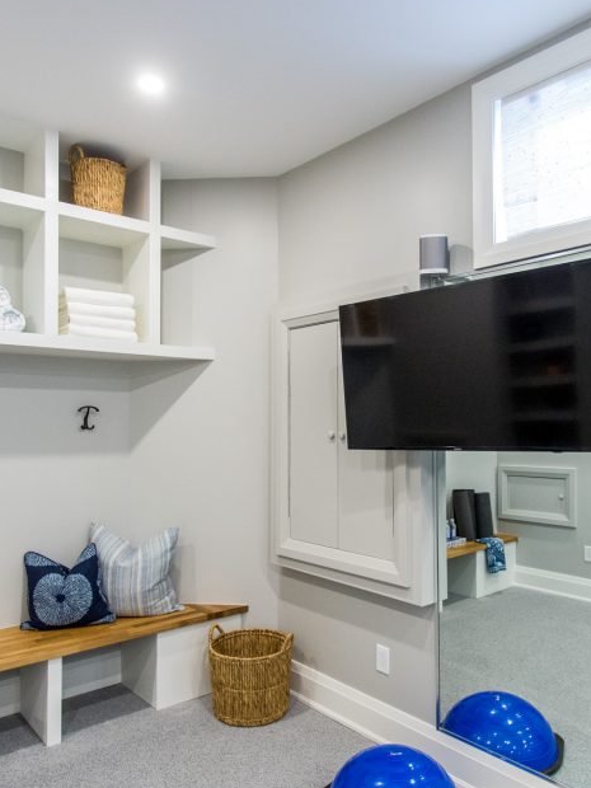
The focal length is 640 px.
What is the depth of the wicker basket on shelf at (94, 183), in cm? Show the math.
Opposite edges: (96, 149), (96, 211)
True size ≈ 29.2 cm
Size in the image = 211 − 149 = 62 px
Distance = focal length × true size ÷ size in the image = 640 × 29.2 ÷ 62 = 301.4 cm
